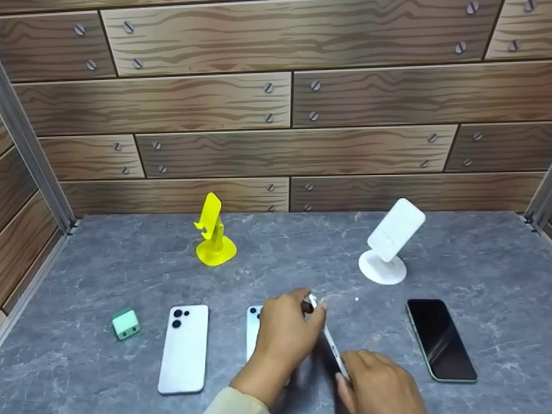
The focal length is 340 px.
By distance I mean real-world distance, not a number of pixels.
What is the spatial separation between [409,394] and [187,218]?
616 millimetres

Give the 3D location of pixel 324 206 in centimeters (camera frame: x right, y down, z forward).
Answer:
(12.2, -0.1, 87.9)

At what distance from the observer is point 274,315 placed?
0.501m

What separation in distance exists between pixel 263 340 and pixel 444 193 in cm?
61.7

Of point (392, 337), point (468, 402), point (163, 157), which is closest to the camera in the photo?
point (468, 402)

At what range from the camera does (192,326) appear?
2.071 ft

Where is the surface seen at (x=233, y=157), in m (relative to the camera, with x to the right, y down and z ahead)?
(-0.098, -0.116, 0.783)

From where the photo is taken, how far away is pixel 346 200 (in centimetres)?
86.6

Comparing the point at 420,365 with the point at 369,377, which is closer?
the point at 369,377

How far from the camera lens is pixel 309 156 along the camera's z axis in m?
0.785

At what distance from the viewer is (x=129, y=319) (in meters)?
0.623

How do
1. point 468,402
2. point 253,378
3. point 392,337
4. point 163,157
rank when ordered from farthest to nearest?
point 163,157 → point 392,337 → point 468,402 → point 253,378

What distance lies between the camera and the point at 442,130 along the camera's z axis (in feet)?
2.486

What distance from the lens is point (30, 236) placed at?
0.768 m

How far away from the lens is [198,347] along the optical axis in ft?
1.975

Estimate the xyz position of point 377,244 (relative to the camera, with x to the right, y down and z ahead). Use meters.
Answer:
(0.202, 0.075, 0.715)

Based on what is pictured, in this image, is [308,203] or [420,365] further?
[308,203]

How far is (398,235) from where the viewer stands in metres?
0.683

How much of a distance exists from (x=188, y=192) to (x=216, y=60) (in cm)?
34.2

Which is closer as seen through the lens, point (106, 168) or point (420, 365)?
point (420, 365)

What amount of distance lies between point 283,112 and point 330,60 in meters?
0.135

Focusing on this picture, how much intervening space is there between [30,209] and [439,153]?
95.2 cm

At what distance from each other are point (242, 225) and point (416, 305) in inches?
16.07
